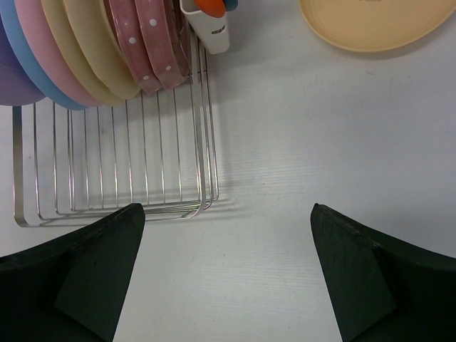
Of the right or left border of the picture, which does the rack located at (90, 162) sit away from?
right

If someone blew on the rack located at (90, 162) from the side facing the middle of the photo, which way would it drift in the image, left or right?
left

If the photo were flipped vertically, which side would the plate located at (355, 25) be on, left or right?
right

